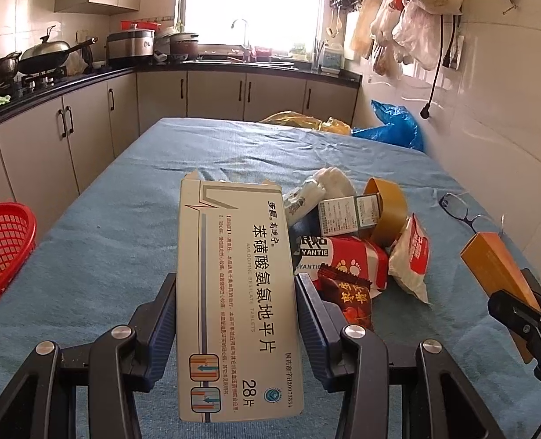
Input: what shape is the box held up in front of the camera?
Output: it's a long rectangle.
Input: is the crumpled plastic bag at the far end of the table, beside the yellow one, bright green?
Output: no, it's blue
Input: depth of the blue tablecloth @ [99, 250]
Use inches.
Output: 8.5 inches or so.
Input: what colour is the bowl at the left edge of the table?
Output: red
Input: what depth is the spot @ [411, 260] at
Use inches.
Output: 9.1 inches from the camera.
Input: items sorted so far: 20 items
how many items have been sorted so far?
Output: 20 items
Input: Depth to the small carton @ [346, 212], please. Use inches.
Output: Roughly 9.9 inches from the viewpoint.
